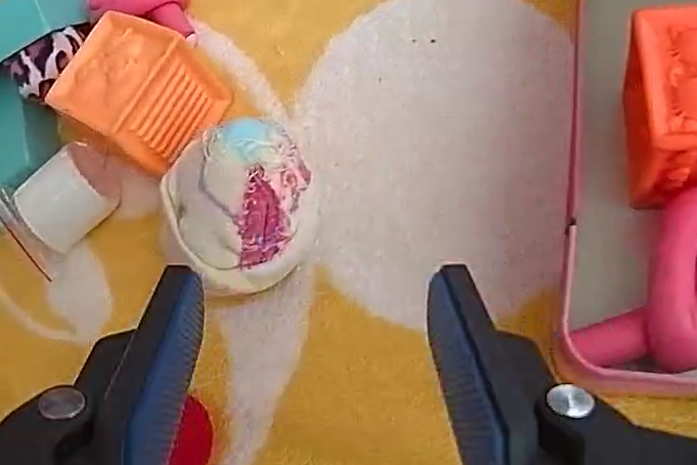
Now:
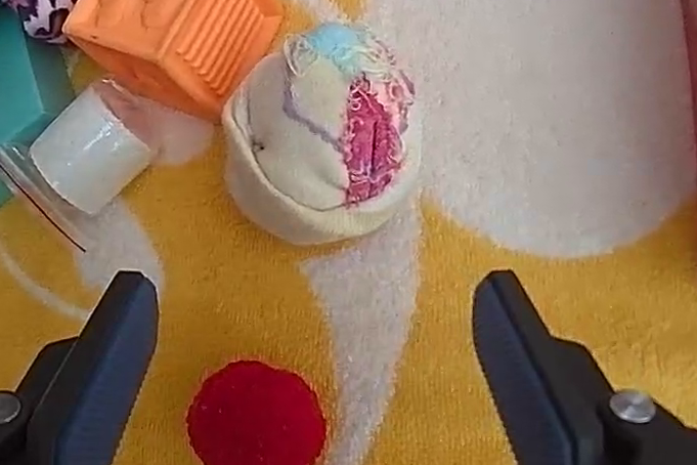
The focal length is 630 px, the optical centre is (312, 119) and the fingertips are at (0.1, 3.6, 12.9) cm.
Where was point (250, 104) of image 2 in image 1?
[178, 178]
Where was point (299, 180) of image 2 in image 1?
[205, 244]
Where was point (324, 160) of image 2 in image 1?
[224, 230]
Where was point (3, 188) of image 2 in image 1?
out of view
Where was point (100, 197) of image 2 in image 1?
[67, 238]
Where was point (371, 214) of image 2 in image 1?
[261, 276]
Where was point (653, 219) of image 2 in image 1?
[511, 305]
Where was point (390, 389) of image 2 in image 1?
[270, 419]
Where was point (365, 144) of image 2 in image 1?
[258, 220]
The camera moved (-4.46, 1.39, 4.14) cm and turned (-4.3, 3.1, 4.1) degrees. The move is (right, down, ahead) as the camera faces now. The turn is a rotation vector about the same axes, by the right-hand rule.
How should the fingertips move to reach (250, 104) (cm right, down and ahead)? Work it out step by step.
Match in image 1: (178, 178)
Lens distortion: small
Corrected for the turn = (178, 178) rotated by (4.3, -3.1, -4.1) degrees = (146, 142)
Shift in x = 146 - 250 = -104 px
Pixels from centre = 146 - 312 = -166 px
Depth = (focal length · move right - pixels from centre · move ahead) / shift = (630 · (-4.46) - (-166) · 4.14) / (-104) = (-2809.8 - (-687.24)) / (-104) = -2122.56 / (-104) = 20.4 cm
Right of the camera = (x - centre x) · depth / focal length = (250 - 312) · 20.4 / 630 = -2.0 cm
Down from the camera = (y - centre y) · depth / focal length = (104 - 119) · 20.4 / 630 = -0.5 cm
From the fingertips = (right, down, depth) - fingertips = (-2.0, -0.5, 20.4) - (0.1, 3.6, 12.9) = (-2.1, -4.1, 7.5) cm
If I closed now, would that point be between the fingertips? no
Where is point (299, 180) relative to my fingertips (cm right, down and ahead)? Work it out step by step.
Match in image 1: (205, 244)
Lens distortion: small
Corrected for the turn = (205, 244) rotated by (4.3, -3.1, -4.1) degrees = (179, 205)
Shift in x = 179 - 299 = -120 px
Pixels from centre = 179 - 312 = -133 px
Depth = (focal length · move right - pixels from centre · move ahead) / shift = (630 · (-4.46) - (-133) · 4.14) / (-120) = (-2809.8 - (-550.62)) / (-120) = -2259.18 / (-120) = 18.8 cm
Right of the camera = (x - centre x) · depth / focal length = (299 - 312) · 18.8 / 630 = -0.4 cm
Down from the camera = (y - centre y) · depth / focal length = (180 - 119) · 18.8 / 630 = 1.8 cm
From the fingertips = (right, down, depth) - fingertips = (-0.4, 1.8, 18.8) - (0.1, 3.6, 12.9) = (-0.5, -1.8, 5.9) cm
If I closed now, would that point be between the fingertips? no
